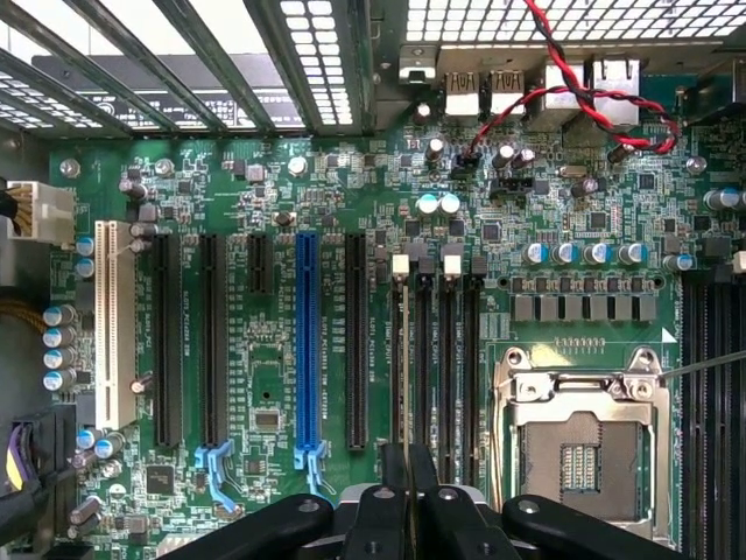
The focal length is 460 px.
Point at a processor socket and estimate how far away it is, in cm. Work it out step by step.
Position in the image: (578, 455)
Opposite edges: (499, 446), (669, 446)
Span in the image = 669 − 499 = 170 px
True span ≈ 7.3 cm
Distance = focal length × true span ÷ span in the image = 460 × 7.3 ÷ 170 = 19.8 cm
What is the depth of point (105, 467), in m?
0.20
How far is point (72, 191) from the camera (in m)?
0.20
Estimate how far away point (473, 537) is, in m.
0.09
